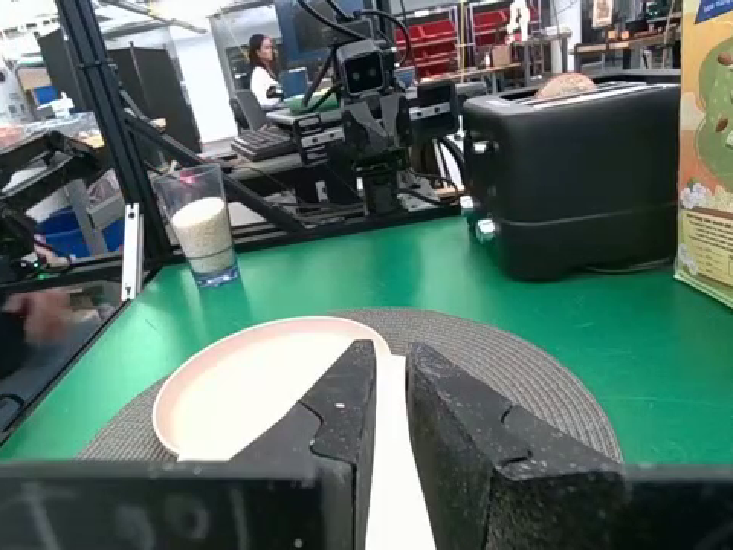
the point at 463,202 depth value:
69 centimetres
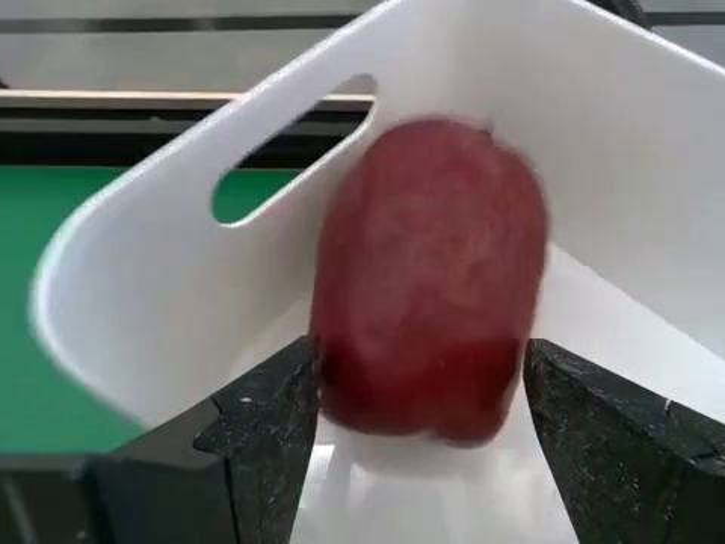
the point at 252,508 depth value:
7 centimetres
